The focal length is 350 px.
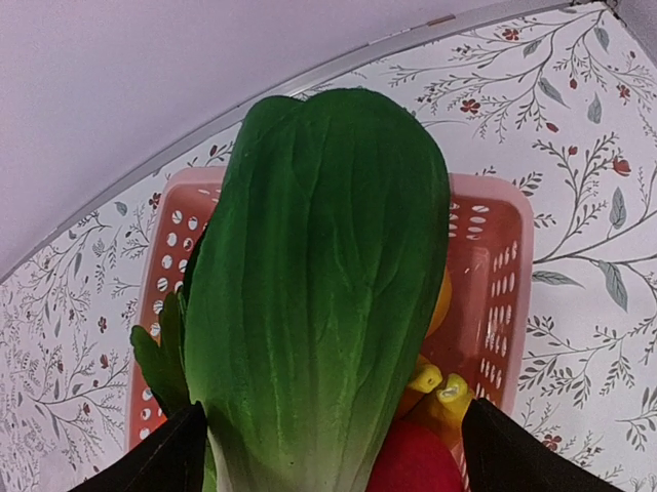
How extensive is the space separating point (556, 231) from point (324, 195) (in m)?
0.19

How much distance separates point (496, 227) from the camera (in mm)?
170

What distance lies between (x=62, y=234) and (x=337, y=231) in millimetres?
461

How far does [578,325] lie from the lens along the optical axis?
185mm

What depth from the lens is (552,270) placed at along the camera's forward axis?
0.20m

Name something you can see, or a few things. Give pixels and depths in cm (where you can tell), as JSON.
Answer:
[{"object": "bok choy", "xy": [319, 297], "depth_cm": 8.5}, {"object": "basket", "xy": [493, 267]}, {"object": "red fruit", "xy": [416, 466], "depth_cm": 11.1}]

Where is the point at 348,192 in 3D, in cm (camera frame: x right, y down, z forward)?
(0.5, -1.3, 9.0)

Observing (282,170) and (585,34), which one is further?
(585,34)

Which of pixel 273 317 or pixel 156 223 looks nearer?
pixel 273 317

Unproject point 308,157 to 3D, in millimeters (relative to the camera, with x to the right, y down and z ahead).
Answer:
(-6, -23, 92)

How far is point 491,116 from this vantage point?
0.762 ft

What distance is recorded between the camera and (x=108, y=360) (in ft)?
0.99

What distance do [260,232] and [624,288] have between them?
9.33 inches

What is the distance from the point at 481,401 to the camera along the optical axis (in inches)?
3.37

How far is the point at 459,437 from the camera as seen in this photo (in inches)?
5.18

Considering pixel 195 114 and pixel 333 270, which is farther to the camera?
pixel 195 114

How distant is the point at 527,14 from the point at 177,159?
371 mm

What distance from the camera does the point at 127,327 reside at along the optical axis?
299 mm
